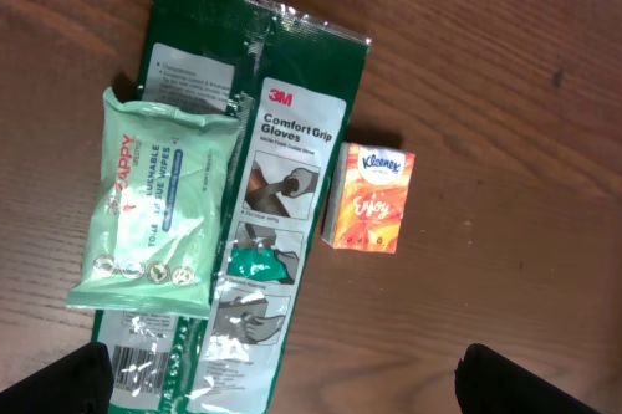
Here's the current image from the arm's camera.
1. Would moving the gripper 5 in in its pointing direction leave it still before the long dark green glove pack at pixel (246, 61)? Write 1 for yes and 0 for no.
1
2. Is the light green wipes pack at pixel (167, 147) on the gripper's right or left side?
left
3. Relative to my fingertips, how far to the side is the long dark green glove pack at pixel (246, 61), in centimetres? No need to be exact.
2 left
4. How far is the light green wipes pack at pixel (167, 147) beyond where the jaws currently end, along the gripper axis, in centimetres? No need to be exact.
15
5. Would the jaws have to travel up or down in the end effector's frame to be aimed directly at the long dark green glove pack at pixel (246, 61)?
up
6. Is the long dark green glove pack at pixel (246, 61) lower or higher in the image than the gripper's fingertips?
higher
